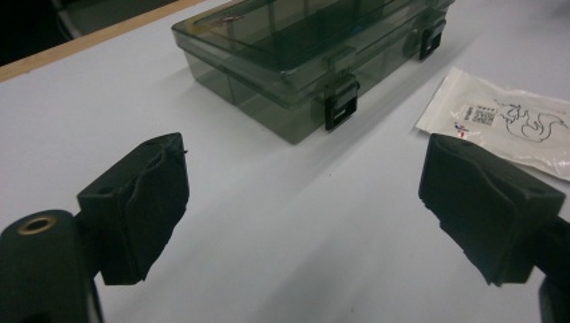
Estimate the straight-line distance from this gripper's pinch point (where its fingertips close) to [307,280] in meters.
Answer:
0.057

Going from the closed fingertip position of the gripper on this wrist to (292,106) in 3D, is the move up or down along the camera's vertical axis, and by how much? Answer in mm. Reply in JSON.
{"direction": "up", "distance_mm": 33}

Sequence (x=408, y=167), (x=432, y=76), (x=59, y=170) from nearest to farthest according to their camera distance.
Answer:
(x=408, y=167) < (x=59, y=170) < (x=432, y=76)

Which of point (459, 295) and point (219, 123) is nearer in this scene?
point (459, 295)

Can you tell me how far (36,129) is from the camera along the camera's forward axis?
22.6 cm

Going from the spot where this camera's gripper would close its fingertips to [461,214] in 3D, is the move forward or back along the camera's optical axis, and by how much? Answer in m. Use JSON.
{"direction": "back", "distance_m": 0.032}

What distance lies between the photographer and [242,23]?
0.862 ft

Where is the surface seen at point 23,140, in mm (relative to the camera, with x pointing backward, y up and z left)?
(-218, 16, 197)

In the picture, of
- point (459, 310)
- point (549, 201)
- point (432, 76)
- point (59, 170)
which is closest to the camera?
point (549, 201)

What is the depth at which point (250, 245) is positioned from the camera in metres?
0.147

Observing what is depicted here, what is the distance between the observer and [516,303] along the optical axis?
12.0 cm

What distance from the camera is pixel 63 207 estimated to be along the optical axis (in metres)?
0.172

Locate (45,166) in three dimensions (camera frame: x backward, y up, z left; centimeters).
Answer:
(-19.8, -0.3, 16.4)

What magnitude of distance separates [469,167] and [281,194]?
0.105 metres

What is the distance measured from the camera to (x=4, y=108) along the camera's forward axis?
0.820 ft

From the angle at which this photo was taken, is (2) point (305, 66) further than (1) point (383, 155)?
No

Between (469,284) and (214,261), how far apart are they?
0.117 meters

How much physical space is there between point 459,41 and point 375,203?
0.678 feet

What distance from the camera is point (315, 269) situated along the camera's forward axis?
0.447ft

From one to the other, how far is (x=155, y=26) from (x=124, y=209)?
0.348m

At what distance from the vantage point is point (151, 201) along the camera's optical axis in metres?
0.077

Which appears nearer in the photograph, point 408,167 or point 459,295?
point 459,295

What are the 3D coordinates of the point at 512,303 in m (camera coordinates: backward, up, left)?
(-0.120, -0.059, -0.095)

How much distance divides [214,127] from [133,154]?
131 mm

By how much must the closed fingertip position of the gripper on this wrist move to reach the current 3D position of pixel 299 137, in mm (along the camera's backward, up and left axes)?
(-79, 17, 1)

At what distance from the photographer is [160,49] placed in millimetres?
304

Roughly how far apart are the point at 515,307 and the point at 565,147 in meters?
0.114
